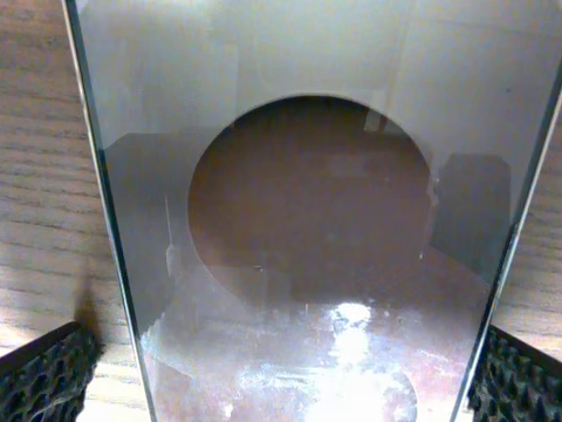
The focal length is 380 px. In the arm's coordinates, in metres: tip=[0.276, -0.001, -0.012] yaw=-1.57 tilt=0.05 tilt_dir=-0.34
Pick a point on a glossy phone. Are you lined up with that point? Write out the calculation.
Glossy phone: at (312, 235)
Where the gripper would land: (276, 346)
Error right in the image ≈ 0.007 m
Error up in the image ≈ 0.036 m
Image right, in the arm's axes = (cos(yaw), sin(yaw)) = (cos(-1.57), sin(-1.57)) = (0.001, -1.000)
Image up, in the arm's axes = (-sin(yaw), cos(yaw)) = (1.000, 0.001)
Move = error right · image right + error up · image up = 0.007 · (0.001, -1.000) + 0.036 · (1.000, 0.001) = (0.036, -0.007) m
New position = tip + move = (0.276, -0.001) + (0.036, -0.007) = (0.312, -0.008) m
Distance to move = √(0.036² + (-0.007)²) = 0.037 m
Lined up (within 0.02 m)? 0.037 ≥ 0.02, so no
